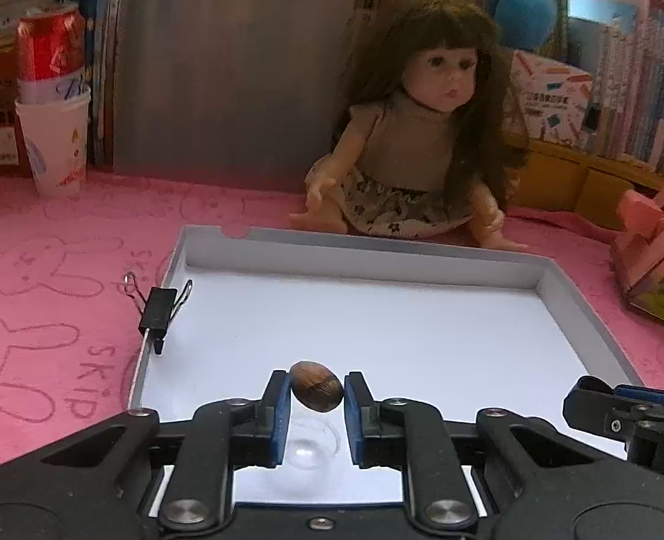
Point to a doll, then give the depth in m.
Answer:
(418, 137), 0.377 m

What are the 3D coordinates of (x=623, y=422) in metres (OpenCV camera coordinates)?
(0.114, 0.059, 0.139)

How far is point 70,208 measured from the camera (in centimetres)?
35.6

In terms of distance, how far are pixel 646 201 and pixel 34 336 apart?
0.530 meters

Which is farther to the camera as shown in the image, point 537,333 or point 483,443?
point 537,333

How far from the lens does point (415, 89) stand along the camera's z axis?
348 millimetres

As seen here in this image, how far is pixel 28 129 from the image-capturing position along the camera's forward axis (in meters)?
0.320

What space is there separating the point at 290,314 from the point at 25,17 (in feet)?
1.092

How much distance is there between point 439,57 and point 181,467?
1.152 ft

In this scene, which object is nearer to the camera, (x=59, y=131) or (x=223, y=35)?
(x=59, y=131)

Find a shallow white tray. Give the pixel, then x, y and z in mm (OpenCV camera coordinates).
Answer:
(552, 286), at (186, 14, 343)

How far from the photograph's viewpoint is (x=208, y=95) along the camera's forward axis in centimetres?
40.7

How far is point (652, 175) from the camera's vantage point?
0.513 m

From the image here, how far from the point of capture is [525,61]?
0.417 meters

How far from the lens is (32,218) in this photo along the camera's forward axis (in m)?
0.333

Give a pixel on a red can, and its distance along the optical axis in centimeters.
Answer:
[51, 46], 28.3 centimeters

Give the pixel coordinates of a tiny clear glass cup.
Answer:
[307,445]

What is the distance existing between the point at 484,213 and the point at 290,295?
0.632ft

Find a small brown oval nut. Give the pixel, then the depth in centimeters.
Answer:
(316, 391), 15.0 centimeters

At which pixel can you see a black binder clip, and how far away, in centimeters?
[159,310], 22.1 centimeters

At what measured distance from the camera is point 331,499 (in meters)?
0.188

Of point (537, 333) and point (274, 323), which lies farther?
point (537, 333)

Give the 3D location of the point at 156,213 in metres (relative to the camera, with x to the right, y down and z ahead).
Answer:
(-0.154, -0.050, 0.369)
